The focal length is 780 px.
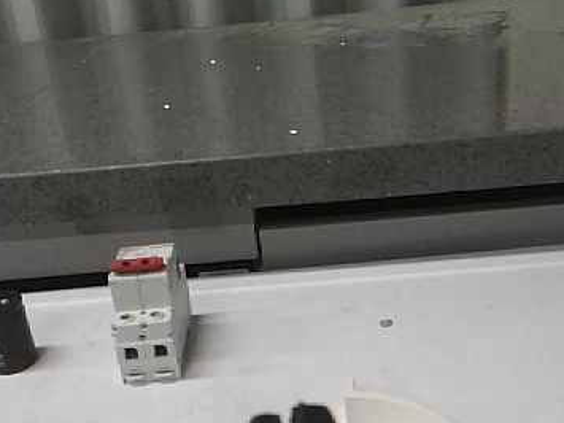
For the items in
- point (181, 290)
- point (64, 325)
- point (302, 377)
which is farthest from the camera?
point (64, 325)

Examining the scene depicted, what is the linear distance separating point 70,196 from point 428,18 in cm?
59.9

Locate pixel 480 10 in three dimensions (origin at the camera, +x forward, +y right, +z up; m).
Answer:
(1.021, 0.254, 0.256)

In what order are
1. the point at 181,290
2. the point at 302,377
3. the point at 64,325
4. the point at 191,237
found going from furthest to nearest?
the point at 191,237
the point at 64,325
the point at 181,290
the point at 302,377

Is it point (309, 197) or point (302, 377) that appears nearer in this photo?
point (302, 377)

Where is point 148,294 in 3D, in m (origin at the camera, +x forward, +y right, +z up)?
(0.466, -0.080, -0.050)

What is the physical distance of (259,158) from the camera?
55.5 cm

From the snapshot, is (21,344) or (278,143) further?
(278,143)

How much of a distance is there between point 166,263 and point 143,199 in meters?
0.110

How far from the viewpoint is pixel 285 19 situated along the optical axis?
3.572ft

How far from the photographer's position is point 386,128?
587 millimetres

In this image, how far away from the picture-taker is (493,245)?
0.593 meters

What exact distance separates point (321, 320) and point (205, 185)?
0.423 ft

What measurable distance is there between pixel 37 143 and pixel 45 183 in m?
0.081

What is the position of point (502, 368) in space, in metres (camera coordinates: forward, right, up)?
(0.452, 0.129, -0.091)

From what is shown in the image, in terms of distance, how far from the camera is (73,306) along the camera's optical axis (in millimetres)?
573

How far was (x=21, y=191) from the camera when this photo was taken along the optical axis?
0.561 metres

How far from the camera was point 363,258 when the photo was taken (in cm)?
59.8

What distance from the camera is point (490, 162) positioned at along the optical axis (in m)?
0.557

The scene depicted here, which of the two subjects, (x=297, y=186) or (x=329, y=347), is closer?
(x=329, y=347)

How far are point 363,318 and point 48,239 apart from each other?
245mm

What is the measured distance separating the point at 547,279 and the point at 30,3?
817mm

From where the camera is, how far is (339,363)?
473 mm
